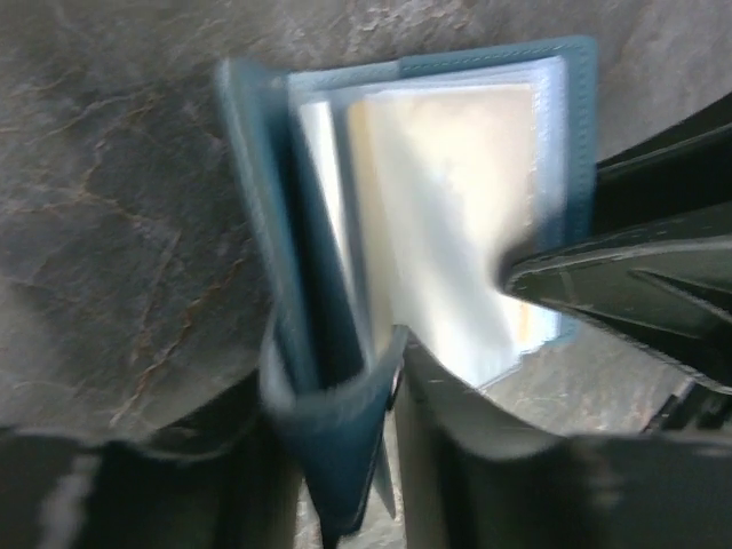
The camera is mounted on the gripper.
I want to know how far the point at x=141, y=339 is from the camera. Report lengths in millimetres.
125 millimeters.
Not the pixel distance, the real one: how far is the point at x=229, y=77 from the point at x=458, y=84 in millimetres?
59 millimeters.
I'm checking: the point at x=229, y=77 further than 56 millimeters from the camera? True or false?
True.
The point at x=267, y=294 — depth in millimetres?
143 millimeters.
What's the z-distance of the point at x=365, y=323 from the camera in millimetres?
131 millimeters.
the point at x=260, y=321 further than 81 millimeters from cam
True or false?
True.
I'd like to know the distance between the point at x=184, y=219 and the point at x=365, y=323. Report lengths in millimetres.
54 millimeters.
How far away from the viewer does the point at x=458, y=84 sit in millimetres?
132 millimeters.
